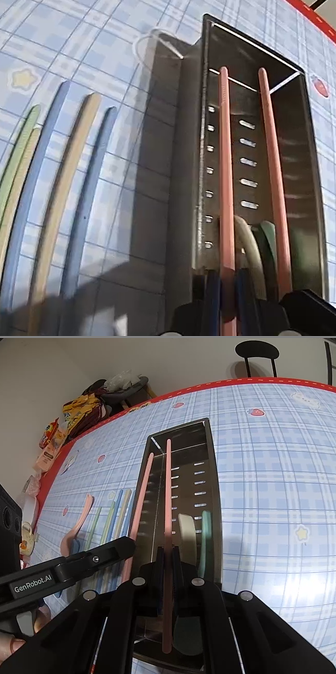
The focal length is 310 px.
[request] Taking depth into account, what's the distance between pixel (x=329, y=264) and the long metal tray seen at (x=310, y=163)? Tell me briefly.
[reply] Straight line: 3.8 inches.
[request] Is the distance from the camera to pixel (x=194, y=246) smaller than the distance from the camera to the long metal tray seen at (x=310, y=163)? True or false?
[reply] true
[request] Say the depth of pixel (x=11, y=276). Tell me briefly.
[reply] 4.9 inches from the camera.
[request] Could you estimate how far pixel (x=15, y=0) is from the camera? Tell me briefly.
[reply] Maybe 6.9 inches.
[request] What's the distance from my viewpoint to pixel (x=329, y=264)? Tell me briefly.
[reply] Depth: 8.8 inches.
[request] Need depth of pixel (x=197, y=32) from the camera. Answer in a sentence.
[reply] That's 9.6 inches.
